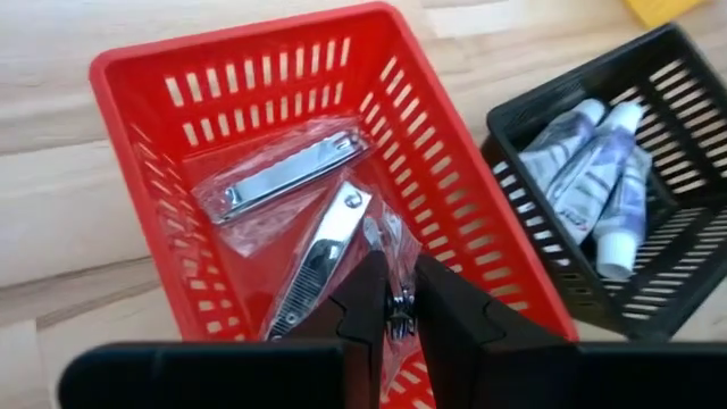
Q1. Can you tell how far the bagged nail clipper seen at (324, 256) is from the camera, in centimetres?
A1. I'd estimate 14.9 cm.

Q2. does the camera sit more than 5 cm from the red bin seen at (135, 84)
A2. yes

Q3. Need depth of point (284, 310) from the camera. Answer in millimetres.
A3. 144 mm.

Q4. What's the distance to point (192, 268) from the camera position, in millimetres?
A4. The camera is 114 mm from point (192, 268).

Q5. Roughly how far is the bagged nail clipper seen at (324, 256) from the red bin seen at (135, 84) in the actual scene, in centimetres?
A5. I'd say 8.8 cm.

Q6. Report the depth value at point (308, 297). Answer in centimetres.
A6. The depth is 14.4 cm.

